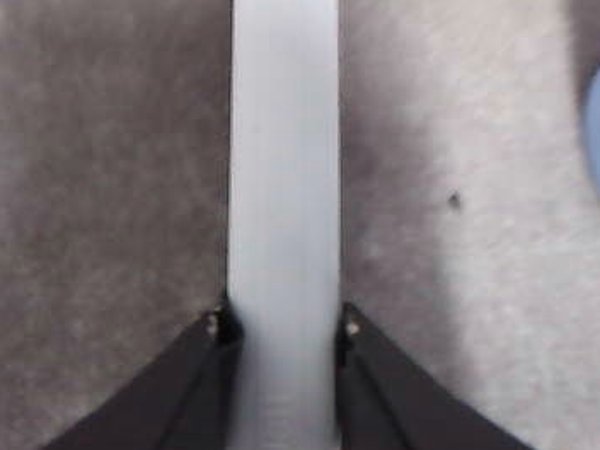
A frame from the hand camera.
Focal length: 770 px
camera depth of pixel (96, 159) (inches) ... 6
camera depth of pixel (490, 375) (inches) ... 6
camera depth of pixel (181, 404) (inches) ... 4
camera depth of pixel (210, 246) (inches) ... 6
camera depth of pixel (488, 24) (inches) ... 7
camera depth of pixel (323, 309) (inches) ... 5
